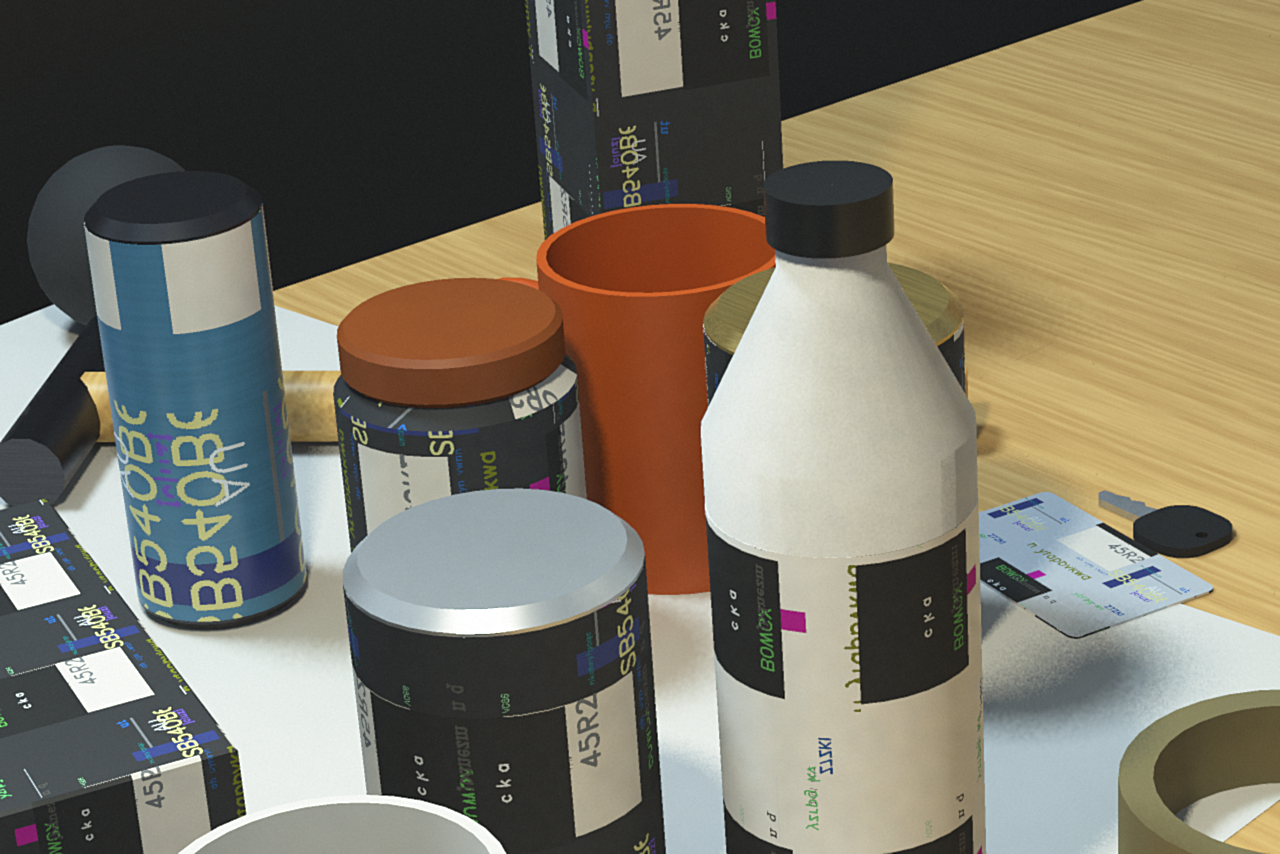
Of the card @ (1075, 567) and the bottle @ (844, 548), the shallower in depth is the bottle.
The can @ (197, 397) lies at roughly 95.5 centimeters from the camera.
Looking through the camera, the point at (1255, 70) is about 141.6 centimeters away.
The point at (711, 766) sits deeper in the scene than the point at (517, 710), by 13.7 centimeters.
